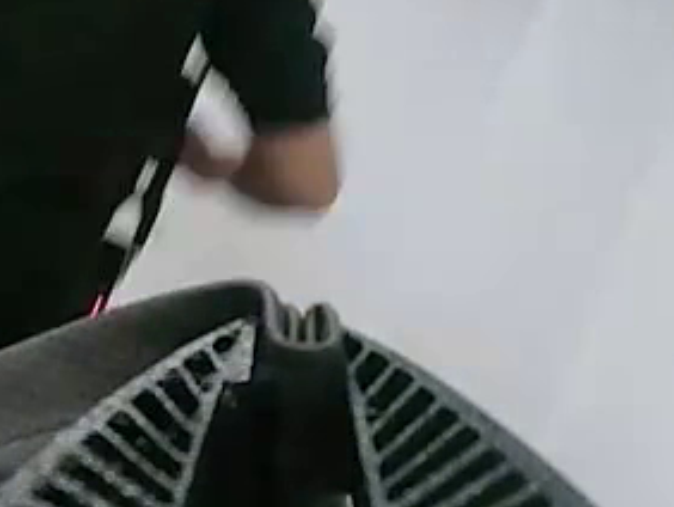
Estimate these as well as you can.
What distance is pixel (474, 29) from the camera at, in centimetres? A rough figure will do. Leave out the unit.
181

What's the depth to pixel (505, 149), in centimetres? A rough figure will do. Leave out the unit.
154

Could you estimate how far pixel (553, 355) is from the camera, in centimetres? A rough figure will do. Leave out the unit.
150

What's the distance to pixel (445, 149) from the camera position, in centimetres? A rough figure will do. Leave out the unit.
177

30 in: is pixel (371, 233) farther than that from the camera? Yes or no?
yes

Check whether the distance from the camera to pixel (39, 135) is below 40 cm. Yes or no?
no

